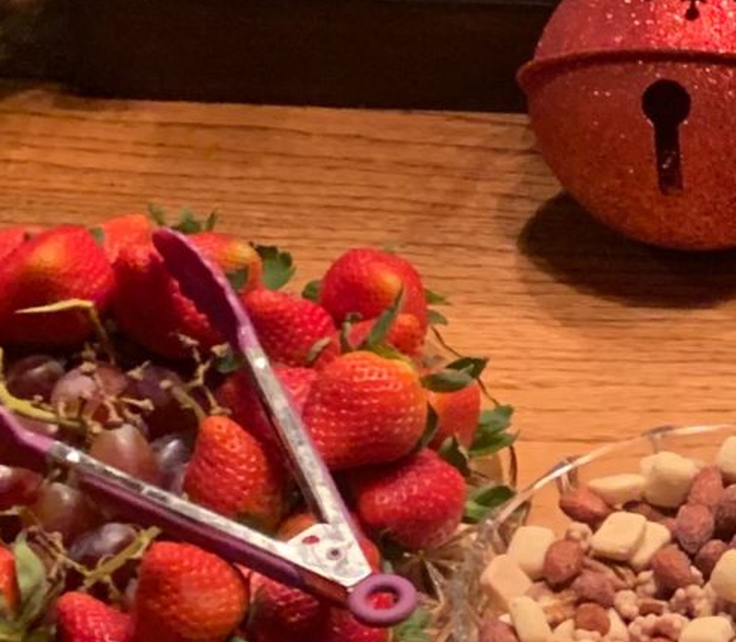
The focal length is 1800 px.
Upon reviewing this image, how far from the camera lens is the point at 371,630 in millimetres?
547

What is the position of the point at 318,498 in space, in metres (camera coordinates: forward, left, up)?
(0.56, 0.02, -0.06)

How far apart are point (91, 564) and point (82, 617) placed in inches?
1.3

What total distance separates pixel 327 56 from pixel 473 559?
42 centimetres

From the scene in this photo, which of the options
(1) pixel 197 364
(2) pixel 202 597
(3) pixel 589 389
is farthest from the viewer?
(3) pixel 589 389

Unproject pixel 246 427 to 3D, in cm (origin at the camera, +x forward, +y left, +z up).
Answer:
(60, 4, -4)

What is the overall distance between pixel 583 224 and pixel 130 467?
37 centimetres

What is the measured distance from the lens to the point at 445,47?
0.96 m

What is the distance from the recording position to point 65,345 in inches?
25.6

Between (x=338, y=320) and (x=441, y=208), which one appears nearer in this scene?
(x=338, y=320)

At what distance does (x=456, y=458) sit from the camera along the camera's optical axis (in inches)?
24.8

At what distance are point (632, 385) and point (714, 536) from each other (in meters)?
0.18

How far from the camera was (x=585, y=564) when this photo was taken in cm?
60

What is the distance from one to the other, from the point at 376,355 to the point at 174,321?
0.08 meters

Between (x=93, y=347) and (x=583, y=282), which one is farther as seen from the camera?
(x=583, y=282)

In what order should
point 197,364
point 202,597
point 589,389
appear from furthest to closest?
point 589,389 > point 197,364 > point 202,597

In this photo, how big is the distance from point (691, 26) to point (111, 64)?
34 centimetres

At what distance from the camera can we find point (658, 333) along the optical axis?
2.68 ft

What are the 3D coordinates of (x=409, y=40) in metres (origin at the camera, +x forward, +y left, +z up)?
(0.95, -0.02, 0.15)

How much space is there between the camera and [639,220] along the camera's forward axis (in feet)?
2.72

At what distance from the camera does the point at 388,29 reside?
0.95 m

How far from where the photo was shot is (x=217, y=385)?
2.11 feet
